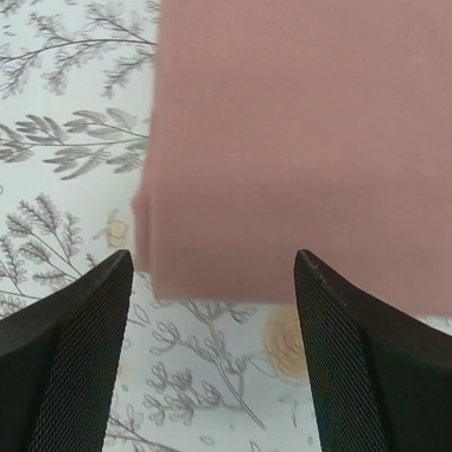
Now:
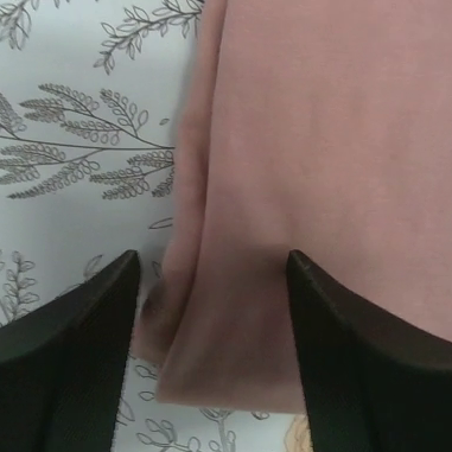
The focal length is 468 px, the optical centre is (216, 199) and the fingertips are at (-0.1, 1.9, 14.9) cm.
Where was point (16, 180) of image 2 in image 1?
[64, 169]
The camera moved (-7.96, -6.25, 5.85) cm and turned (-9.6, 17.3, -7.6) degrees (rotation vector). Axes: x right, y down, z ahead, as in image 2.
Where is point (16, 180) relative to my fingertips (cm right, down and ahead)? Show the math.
Same point in image 1: (64, 169)
Lens distortion: small
Without the rotation = (64, 169) rotated by (9.6, -17.3, 7.6) degrees = (-111, 41)
Parallax in y = 41 - 180 = -139 px
Pixels from centre = 41 - 199 = -158 px
Depth = (focal length * move down - pixels from centre * move ahead) / parallax = (468 * (-6.25) - (-158) * 5.85) / (-139) = (-2925 - (-924.3)) / (-139) = -2000.7 / (-139) = 14.4 cm
Right of the camera = (x - centre x) * depth / focal length = (16 - 216) * 14.4 / 468 = -6.2 cm
Down from the camera = (y - centre y) * depth / focal length = (180 - 199) * 14.4 / 468 = -0.6 cm
Offset = (right, down, depth) - fingertips = (-6.2, -0.6, 14.4) - (-0.1, 1.9, 14.9) = (-6.1, -2.5, -0.5) cm
Would closing now pinch that exact spot? no
